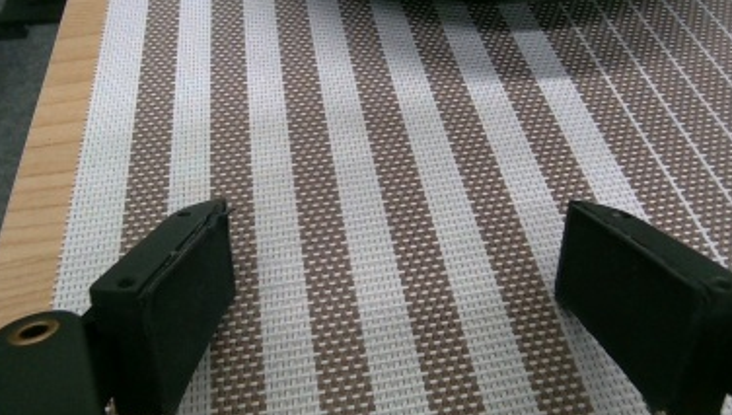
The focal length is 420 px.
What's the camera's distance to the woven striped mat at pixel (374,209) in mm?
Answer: From where the picture was taken, the woven striped mat at pixel (374,209) is about 112 mm away.
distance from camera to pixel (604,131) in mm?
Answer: The distance between the lens and pixel (604,131) is 125 mm.
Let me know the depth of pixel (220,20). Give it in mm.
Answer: Looking through the camera, pixel (220,20) is about 145 mm away.
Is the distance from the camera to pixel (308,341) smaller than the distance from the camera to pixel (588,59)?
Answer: Yes.
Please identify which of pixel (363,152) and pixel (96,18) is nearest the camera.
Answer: Of pixel (363,152) and pixel (96,18), nearest the camera position is pixel (363,152).
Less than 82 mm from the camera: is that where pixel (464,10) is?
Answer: No.
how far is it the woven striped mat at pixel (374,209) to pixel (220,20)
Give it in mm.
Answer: Between the woven striped mat at pixel (374,209) and pixel (220,20), the distance is 91 mm.
